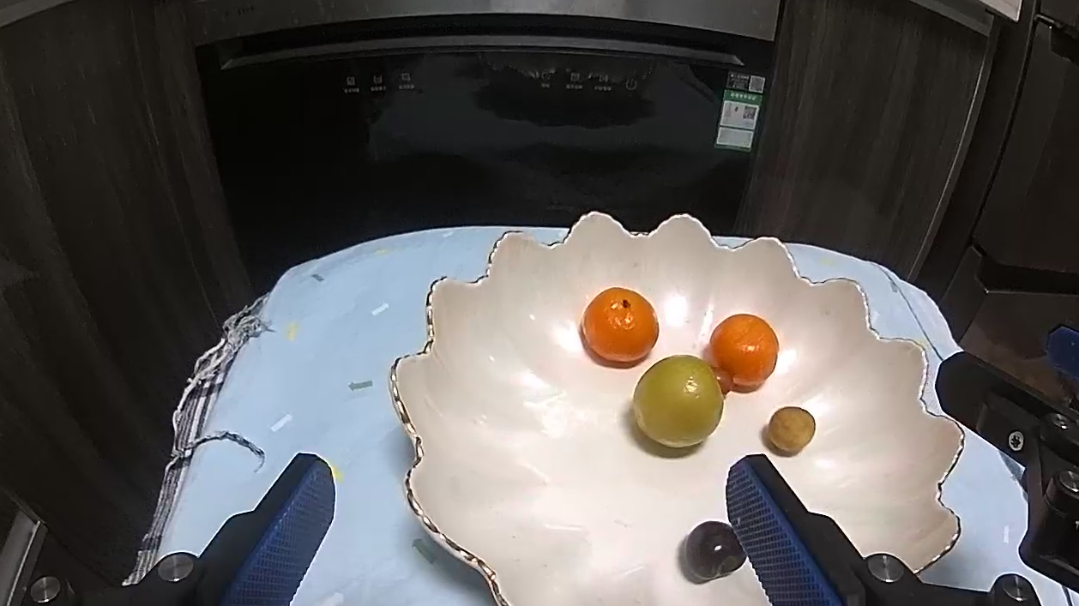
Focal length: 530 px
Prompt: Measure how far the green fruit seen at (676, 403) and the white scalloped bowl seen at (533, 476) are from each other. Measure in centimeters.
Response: 8.0 cm

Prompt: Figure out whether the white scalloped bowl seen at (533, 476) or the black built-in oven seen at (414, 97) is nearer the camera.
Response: the white scalloped bowl

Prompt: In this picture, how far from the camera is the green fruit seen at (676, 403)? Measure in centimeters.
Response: 24.7 cm

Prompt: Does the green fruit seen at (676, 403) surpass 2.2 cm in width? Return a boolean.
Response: true

